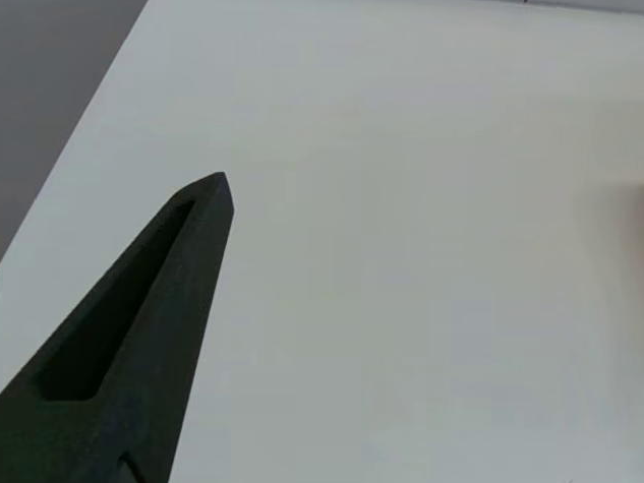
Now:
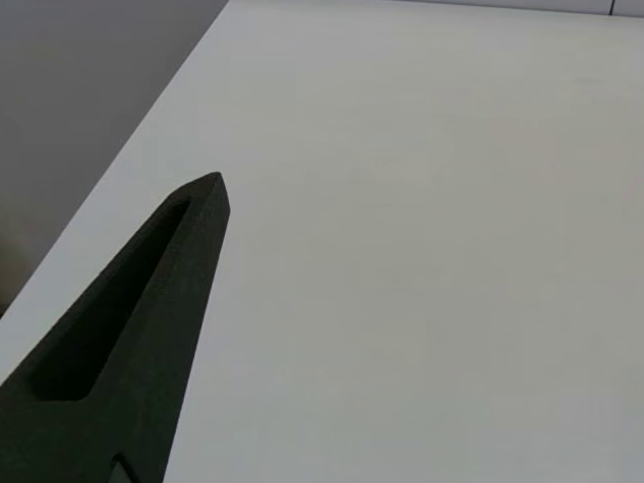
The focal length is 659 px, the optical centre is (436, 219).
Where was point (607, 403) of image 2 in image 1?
[499, 378]
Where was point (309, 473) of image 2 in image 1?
[254, 448]
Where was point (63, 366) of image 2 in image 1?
on the gripper
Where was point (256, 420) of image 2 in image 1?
[208, 405]
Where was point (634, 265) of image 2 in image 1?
[528, 256]
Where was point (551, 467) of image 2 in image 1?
[452, 433]
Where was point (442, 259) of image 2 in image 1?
[364, 255]
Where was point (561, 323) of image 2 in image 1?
[464, 311]
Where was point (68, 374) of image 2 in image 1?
on the gripper
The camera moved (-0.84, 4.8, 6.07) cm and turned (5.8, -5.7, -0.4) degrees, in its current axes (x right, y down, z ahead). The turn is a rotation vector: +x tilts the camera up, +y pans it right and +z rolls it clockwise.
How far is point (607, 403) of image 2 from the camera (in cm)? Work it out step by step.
In image 1: (499, 378)
Lens distortion: small
Without the rotation = (499, 378) rotated by (-5.8, 5.7, 0.4) degrees = (568, 454)
Parallax in y = 454 - 403 = 51 px
Pixels from centre = 454 - 219 = 235 px
Depth = (focal length · move down - pixels from centre · move ahead) / parallax = (659 · 4.8 - 235 · 6.07) / 51 = (3163.2 - 1426.45) / 51 = 1736.75 / 51 = 34.1 cm
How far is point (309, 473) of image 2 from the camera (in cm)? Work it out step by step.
In image 1: (254, 448)
Lens distortion: small
Without the rotation = (254, 448) rotated by (-5.8, 5.7, 0.4) degrees = (315, 518)
Parallax in y = 518 - 473 = 45 px
Pixels from centre = 518 - 219 = 299 px
Depth = (focal length · move down - pixels from centre · move ahead) / parallax = (659 · 4.8 - 299 · 6.07) / 45 = (3163.2 - 1814.93) / 45 = 1348.27 / 45 = 30.0 cm
